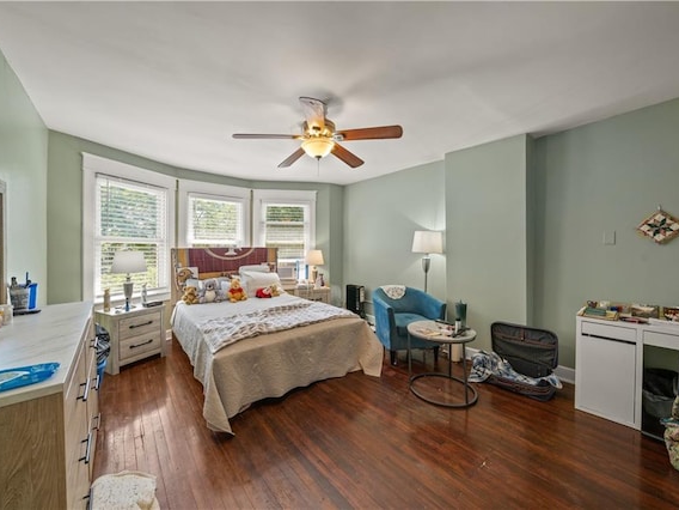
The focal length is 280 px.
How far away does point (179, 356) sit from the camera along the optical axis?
3.53 metres

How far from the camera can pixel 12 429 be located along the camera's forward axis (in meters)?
0.84

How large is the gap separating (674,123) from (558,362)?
2386mm

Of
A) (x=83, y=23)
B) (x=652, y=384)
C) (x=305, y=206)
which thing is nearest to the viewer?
(x=83, y=23)

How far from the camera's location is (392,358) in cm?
347

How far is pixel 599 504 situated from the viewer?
1.63 m

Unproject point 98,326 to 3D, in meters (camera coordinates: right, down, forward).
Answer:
(-2.48, 0.73, 2.80)

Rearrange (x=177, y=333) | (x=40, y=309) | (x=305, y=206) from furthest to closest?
(x=305, y=206)
(x=177, y=333)
(x=40, y=309)

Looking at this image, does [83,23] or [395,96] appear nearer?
[83,23]

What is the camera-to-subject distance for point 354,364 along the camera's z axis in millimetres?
3148

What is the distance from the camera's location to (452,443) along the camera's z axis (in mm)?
2078

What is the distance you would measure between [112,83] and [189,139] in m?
1.08

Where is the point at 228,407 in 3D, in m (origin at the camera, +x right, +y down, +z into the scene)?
(-0.88, 1.21, 2.21)

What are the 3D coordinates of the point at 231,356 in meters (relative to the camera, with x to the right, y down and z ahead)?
(-0.88, 0.81, 2.24)

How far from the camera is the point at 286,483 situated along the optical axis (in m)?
1.69

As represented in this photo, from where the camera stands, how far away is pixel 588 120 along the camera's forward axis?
2.87 m

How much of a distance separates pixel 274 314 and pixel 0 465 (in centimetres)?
231

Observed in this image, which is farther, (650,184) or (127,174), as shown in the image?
(127,174)

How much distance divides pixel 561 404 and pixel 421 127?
2.92 meters

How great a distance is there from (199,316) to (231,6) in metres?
2.74

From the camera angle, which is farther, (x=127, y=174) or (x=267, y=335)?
(x=127, y=174)

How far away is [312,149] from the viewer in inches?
94.4

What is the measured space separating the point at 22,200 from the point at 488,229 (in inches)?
175
